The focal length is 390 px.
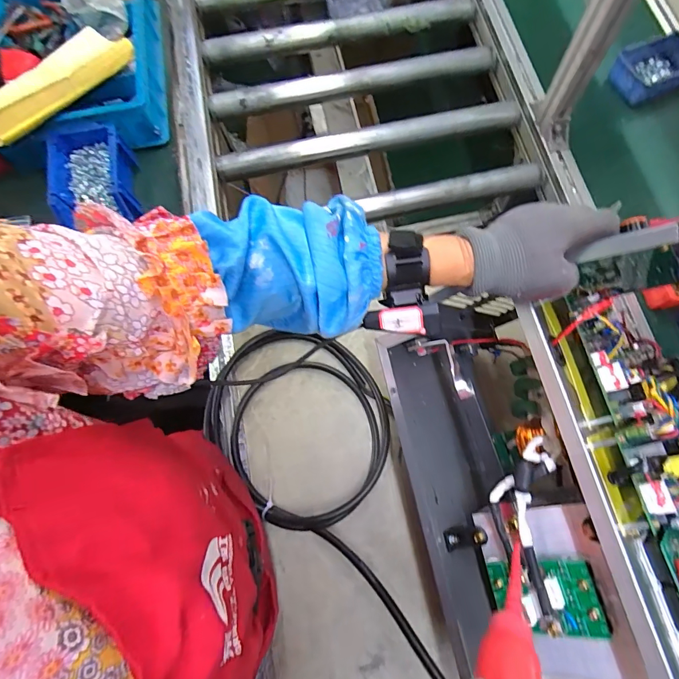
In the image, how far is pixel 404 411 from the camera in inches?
22.77

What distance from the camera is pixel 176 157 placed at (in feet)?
2.311

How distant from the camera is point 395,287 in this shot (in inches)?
12.91

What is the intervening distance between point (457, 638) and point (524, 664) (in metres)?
0.159

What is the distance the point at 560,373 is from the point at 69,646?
357 millimetres

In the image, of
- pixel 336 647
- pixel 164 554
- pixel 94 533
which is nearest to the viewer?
pixel 94 533

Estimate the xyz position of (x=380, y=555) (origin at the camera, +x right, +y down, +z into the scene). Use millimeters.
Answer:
(59, 285, 514)

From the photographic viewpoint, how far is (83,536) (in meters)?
0.205

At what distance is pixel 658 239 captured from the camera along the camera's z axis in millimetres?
270

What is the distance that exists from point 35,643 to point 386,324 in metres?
0.276

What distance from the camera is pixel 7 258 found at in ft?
0.690

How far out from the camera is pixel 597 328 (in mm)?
340

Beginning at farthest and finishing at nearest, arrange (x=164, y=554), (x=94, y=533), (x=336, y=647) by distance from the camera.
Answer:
(x=336, y=647) > (x=164, y=554) > (x=94, y=533)

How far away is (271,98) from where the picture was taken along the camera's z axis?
31.19 inches

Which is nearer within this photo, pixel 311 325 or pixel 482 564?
pixel 311 325

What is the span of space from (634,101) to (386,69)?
477 mm

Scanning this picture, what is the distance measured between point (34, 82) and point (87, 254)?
60.7cm

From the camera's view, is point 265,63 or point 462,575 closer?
point 462,575

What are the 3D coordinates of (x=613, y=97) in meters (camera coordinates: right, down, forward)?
(0.544, -0.477, 0.714)

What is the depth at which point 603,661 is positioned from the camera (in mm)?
320

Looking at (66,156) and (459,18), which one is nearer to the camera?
(66,156)

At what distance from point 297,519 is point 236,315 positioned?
1.101 ft

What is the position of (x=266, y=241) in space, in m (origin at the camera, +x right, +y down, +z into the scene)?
(-0.050, -0.071, 0.292)
